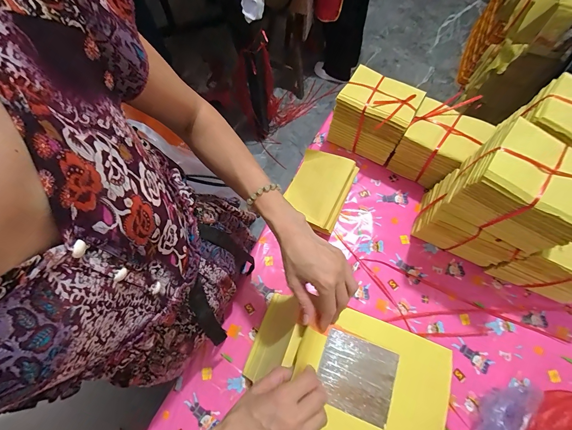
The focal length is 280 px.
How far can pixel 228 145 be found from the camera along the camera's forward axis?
390 mm

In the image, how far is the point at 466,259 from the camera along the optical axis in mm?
617

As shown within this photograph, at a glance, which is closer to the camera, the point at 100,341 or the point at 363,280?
the point at 100,341

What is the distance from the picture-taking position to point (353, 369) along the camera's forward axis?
1.274 ft

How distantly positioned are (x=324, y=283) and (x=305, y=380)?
4.45 inches

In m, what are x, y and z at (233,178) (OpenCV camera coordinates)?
(-0.072, -0.050, 0.390)

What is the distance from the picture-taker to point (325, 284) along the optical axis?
0.350 metres

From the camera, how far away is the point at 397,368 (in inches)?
15.26

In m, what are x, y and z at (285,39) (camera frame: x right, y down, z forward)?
(-0.003, -0.957, 1.542)

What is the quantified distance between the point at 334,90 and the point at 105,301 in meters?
1.788

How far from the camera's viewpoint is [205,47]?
65.12 inches

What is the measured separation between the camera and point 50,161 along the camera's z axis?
178 millimetres

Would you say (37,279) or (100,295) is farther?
(100,295)

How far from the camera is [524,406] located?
51.4 centimetres

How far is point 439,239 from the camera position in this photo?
600 mm

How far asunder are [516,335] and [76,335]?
0.742 meters

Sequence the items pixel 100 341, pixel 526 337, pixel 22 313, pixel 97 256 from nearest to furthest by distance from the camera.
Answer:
1. pixel 22 313
2. pixel 97 256
3. pixel 100 341
4. pixel 526 337

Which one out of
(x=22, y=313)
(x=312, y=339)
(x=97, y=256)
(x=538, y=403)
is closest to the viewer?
(x=22, y=313)

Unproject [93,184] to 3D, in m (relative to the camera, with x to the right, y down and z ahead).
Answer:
(-0.138, -0.022, 0.202)

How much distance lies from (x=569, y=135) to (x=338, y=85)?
1531mm

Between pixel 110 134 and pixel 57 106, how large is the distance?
0.037m

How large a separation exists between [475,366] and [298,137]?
4.383 feet

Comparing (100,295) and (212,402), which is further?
(212,402)
